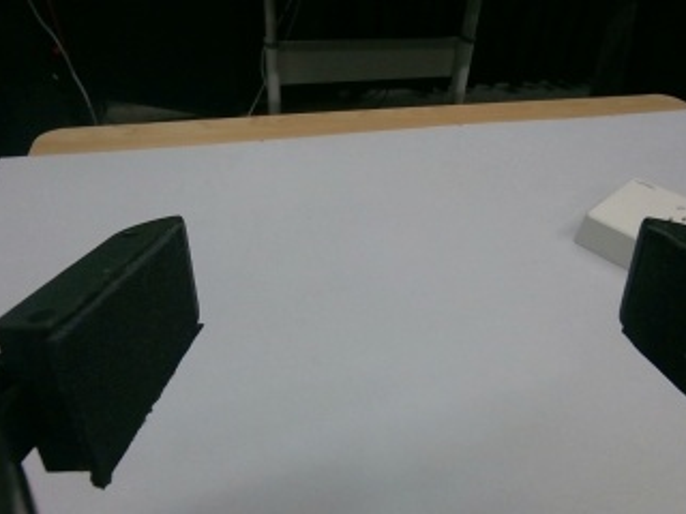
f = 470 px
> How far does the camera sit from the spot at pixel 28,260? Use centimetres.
~30.6 centimetres
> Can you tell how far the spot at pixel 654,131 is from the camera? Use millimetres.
~504 millimetres
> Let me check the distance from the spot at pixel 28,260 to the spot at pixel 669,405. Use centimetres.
~38.0 centimetres
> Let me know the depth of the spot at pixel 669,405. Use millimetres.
~224 millimetres
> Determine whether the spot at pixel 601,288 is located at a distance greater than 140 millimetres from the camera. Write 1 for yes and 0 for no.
1
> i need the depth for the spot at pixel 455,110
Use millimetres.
~574 millimetres
